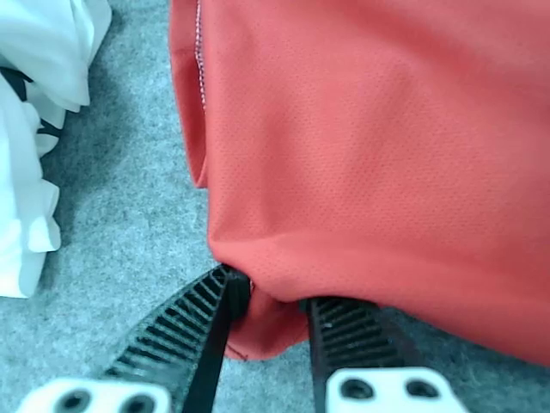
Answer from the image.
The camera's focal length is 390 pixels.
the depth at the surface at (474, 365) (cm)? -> 12
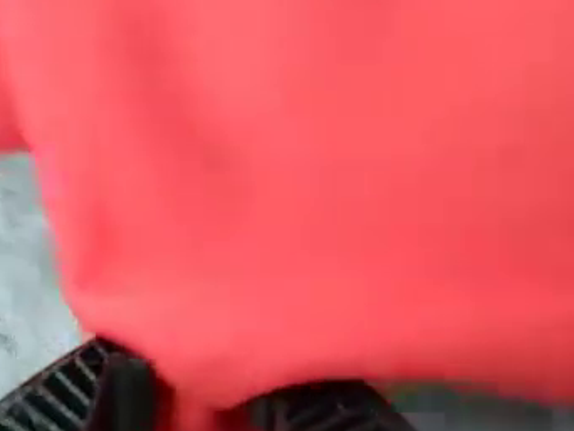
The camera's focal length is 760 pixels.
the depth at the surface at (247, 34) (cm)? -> 12
